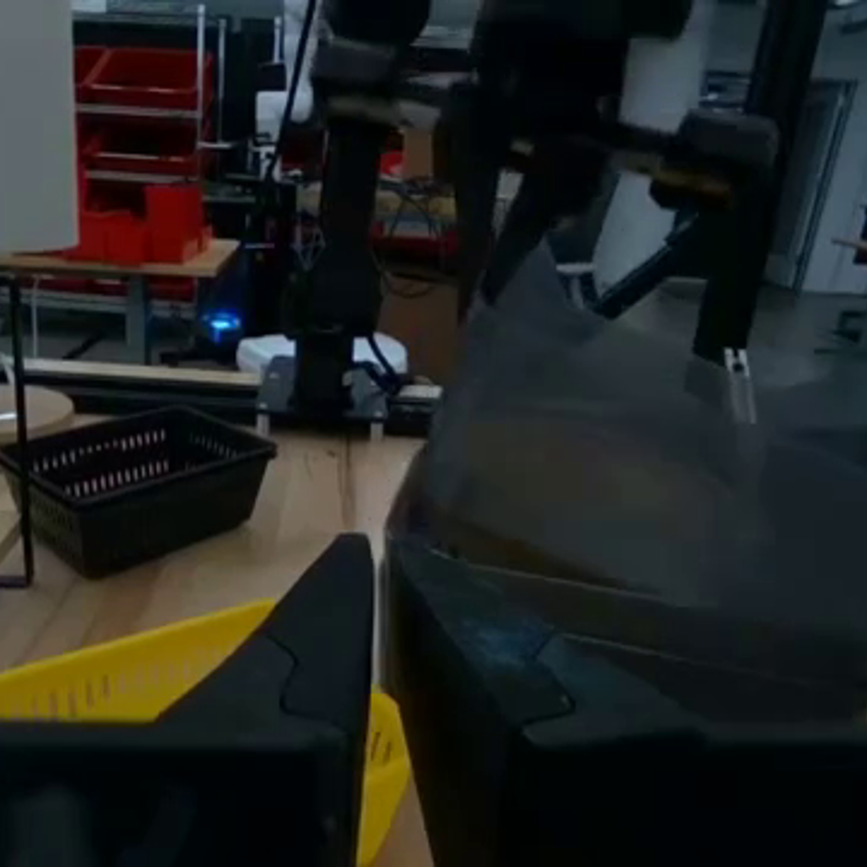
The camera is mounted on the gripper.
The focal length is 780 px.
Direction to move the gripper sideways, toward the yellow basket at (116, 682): left.
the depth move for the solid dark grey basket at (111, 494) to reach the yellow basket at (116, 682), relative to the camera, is closer
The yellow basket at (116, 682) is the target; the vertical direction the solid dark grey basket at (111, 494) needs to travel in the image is down.
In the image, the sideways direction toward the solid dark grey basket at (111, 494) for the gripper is left.
